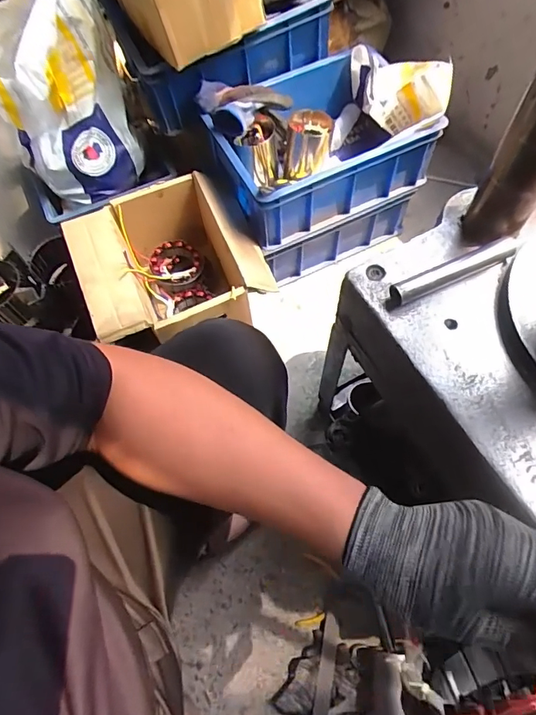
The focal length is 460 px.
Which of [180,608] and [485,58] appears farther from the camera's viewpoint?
[485,58]

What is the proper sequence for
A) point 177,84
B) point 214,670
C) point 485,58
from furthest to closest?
1. point 485,58
2. point 177,84
3. point 214,670

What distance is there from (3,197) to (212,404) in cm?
113.1

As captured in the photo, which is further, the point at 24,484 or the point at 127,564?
the point at 127,564

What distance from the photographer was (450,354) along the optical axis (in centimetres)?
47.9

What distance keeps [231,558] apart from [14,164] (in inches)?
44.02

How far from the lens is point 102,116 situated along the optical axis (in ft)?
2.976

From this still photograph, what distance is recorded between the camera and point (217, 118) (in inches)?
33.20

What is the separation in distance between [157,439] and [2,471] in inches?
4.03

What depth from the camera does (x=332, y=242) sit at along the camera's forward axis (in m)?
0.992

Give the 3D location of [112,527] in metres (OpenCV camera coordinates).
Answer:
(-0.150, 0.164, 0.441)

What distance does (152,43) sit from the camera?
2.723 ft

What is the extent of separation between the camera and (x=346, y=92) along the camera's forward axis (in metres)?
0.990

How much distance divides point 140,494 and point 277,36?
859 millimetres

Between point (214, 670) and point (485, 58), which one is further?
point (485, 58)

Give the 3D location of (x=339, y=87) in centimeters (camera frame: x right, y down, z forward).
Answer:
(15.2, -57.6, 97.5)

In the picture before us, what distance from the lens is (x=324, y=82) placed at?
3.131 feet

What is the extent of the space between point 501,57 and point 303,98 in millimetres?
489

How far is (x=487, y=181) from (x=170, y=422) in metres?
0.440

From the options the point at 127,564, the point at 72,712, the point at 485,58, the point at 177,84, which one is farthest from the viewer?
the point at 485,58

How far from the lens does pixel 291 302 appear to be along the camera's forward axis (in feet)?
3.451

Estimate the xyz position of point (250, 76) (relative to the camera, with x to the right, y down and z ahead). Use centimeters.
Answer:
(-3.4, -55.1, 89.6)

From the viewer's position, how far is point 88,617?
1.057 ft
